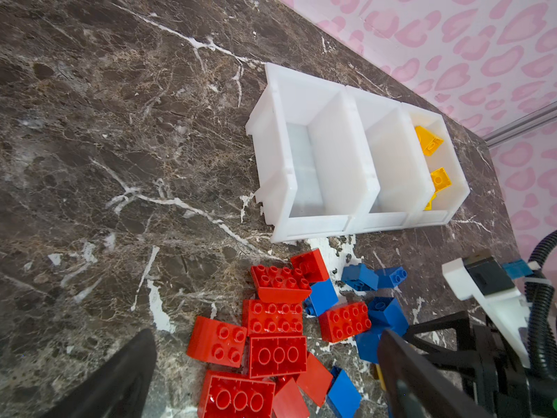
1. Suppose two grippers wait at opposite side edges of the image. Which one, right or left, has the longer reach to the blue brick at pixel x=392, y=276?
left
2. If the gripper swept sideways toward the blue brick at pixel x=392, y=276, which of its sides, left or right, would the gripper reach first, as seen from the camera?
left
